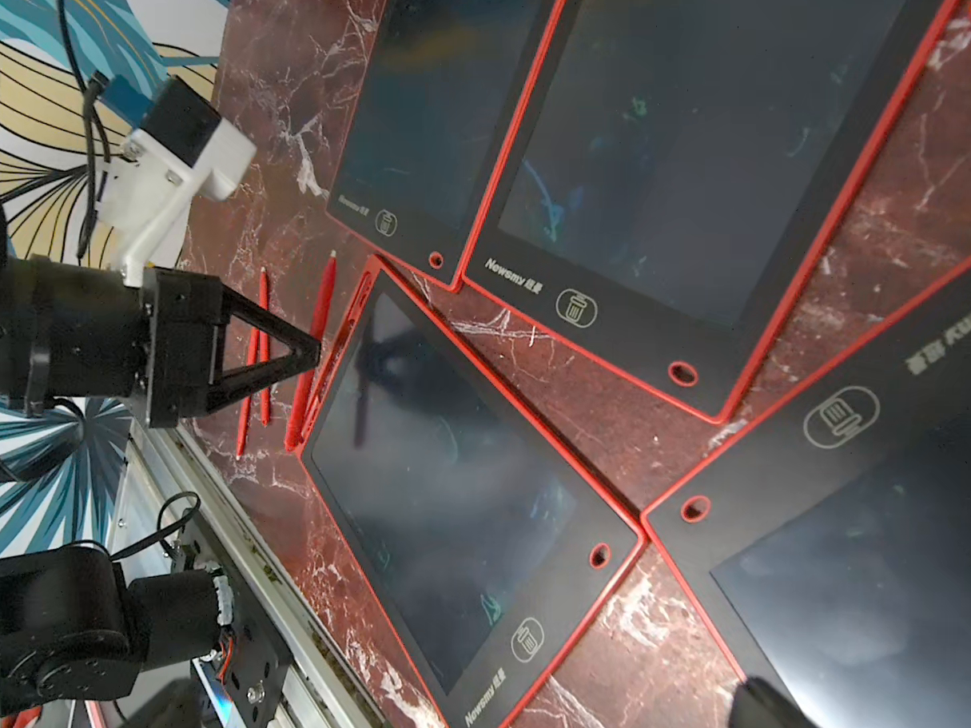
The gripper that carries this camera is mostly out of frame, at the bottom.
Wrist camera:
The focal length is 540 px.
tcp to the angled tablet near [493, 541] along the approach axis, how far
A: 8 centimetres
B: 14 centimetres
C: 24 centimetres
=> B
Looking at the image, is the angled tablet near [493, 541] situated on the gripper's left or right?
A: left
B: right
=> B
